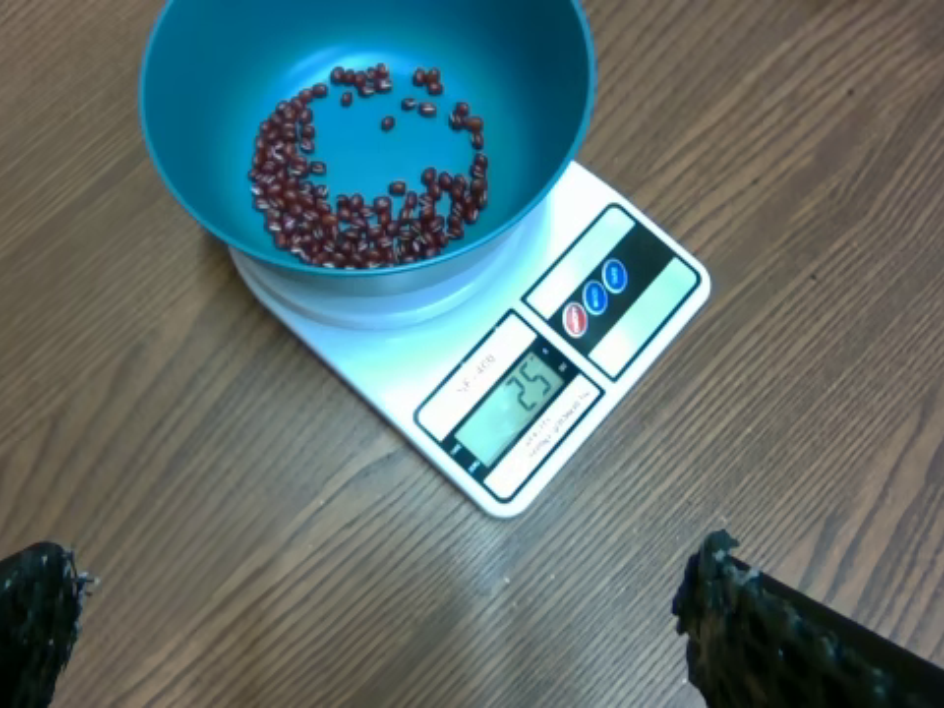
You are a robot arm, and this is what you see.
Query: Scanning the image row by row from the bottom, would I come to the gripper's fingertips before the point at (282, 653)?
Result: No.
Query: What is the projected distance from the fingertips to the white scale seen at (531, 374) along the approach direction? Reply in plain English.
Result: 17.7 cm ahead.
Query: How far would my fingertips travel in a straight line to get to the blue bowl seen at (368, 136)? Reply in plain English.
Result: Distance is 23.9 cm.
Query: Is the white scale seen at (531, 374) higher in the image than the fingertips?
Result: Yes.
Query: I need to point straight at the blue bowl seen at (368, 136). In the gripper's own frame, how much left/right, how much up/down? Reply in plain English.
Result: The alignment correction needed for the blue bowl seen at (368, 136) in the gripper's own frame is 0.9 cm to the left and 3.4 cm up.
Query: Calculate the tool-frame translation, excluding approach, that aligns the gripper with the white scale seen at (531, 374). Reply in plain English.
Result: Move the gripper 6.3 cm to the right and 5.8 cm down.
